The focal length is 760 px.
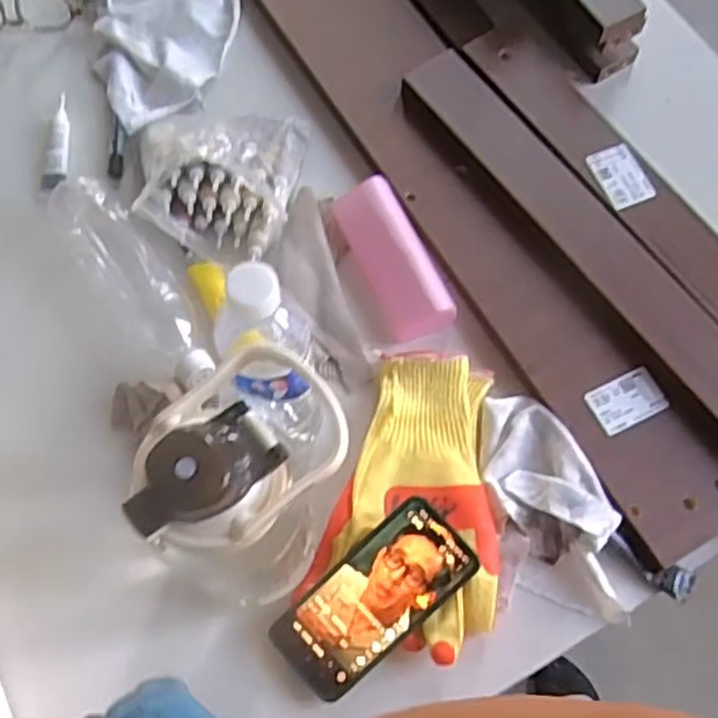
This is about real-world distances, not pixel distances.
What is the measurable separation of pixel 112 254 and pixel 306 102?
260 millimetres

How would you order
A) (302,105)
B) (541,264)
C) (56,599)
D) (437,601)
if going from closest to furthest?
(437,601) → (56,599) → (541,264) → (302,105)

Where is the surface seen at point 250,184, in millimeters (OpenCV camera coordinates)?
(-97, -153, 693)

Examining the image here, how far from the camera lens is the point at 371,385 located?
66.9 centimetres

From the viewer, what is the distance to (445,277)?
0.691 metres

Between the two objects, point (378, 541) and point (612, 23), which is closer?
point (378, 541)

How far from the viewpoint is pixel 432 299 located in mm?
674

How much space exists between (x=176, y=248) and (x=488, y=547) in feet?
1.252

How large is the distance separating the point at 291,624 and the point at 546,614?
0.675ft

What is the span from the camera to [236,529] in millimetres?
400

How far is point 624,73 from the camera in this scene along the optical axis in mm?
815

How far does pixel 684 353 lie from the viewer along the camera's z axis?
647mm

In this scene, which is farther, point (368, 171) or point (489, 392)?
point (368, 171)

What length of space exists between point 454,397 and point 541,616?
0.632ft

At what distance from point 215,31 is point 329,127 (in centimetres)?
17.3

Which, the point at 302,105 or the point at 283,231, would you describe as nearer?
the point at 283,231

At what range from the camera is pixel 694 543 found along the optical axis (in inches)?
23.77

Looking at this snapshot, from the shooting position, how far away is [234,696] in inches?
22.24

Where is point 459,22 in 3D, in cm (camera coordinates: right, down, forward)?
(10.0, -33.4, 80.7)

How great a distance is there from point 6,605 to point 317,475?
1.146ft

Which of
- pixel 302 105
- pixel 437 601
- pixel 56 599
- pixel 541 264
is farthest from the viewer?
pixel 302 105

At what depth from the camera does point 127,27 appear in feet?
2.695

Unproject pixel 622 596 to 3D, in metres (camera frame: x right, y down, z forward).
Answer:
(0.208, 0.188, 0.584)
